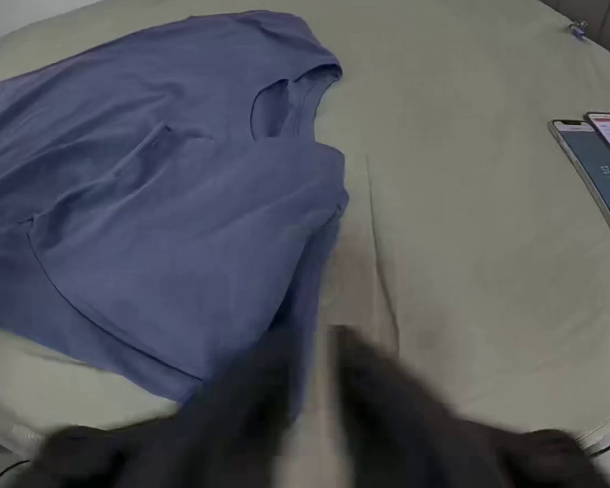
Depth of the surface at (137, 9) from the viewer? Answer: I'd estimate 541 millimeters.
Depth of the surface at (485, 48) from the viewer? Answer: I'd estimate 328 millimeters.
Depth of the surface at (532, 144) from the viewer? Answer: I'd estimate 238 millimeters.
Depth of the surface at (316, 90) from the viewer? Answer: I'd estimate 277 millimeters.
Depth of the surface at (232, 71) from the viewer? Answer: I'd estimate 284 millimeters.
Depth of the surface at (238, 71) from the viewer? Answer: I'd estimate 284 millimeters.
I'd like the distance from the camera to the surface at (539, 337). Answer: Estimated at 159 millimeters.
